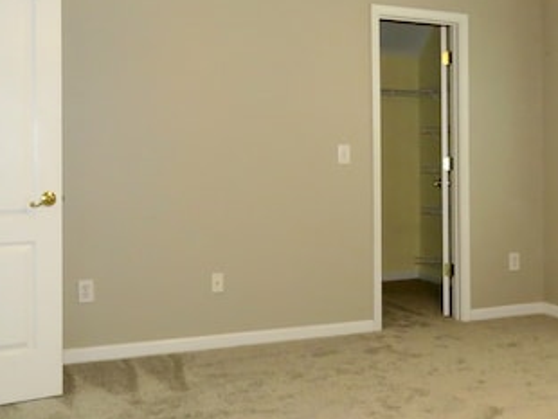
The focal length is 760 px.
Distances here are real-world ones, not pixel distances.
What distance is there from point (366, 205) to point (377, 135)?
1.49 feet

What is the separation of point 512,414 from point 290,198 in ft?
6.31

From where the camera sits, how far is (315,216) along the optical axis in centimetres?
471

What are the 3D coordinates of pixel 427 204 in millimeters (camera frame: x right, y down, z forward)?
(1352, -48, 6826)

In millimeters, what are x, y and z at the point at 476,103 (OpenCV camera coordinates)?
(1351, -727, 5075)

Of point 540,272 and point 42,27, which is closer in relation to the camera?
point 42,27

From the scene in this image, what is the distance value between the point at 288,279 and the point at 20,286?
5.23ft

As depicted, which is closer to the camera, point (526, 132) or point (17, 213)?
point (17, 213)

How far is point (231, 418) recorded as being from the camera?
3368mm

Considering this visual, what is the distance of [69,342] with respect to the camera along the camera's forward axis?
14.1 ft

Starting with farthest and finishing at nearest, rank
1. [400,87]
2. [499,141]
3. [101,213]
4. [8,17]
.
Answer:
[400,87], [499,141], [101,213], [8,17]

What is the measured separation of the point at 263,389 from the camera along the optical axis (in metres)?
3.74

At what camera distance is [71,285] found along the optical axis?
4.27 meters

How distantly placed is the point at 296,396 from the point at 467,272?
1.94 meters

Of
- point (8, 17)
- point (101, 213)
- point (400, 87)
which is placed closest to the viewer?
point (8, 17)

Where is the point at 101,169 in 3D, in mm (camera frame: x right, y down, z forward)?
(-949, -221, 4277)

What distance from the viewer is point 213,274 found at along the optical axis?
178 inches

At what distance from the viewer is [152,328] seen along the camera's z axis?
14.5 ft

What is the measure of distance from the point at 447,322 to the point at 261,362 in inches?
58.4

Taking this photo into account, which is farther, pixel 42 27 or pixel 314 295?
pixel 314 295

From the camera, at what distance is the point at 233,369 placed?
408cm

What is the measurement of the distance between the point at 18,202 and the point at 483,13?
3203 mm

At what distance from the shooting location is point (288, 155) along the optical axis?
15.2ft
